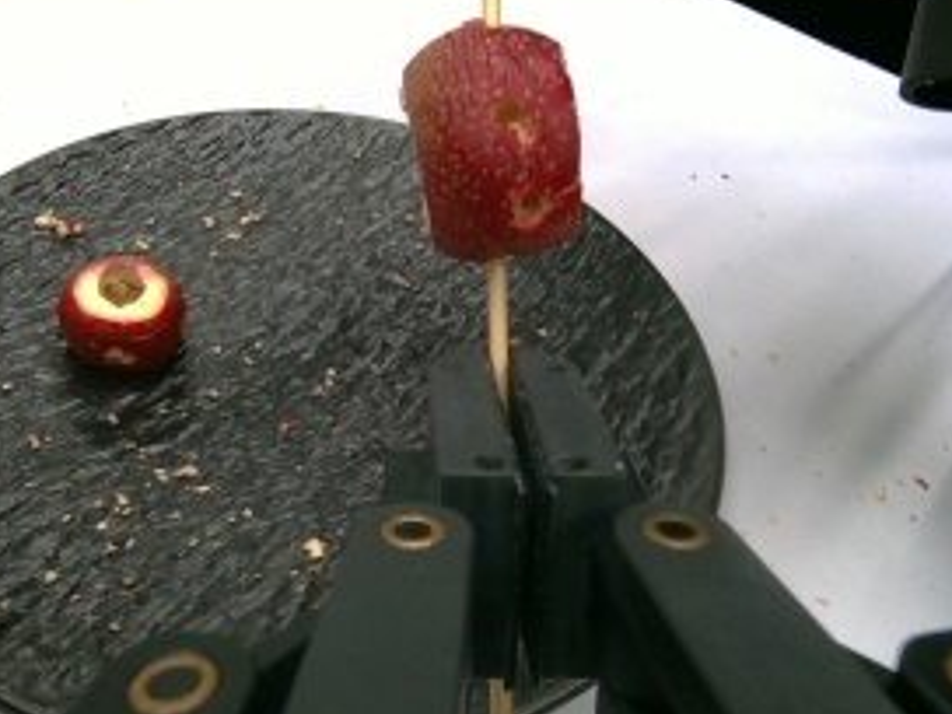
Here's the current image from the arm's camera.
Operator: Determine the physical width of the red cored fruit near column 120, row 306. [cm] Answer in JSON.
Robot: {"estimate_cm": 2.9}
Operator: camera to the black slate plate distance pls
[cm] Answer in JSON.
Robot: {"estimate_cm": 15.8}
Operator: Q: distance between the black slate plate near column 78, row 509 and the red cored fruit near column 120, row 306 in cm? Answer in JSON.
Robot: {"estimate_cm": 5.3}
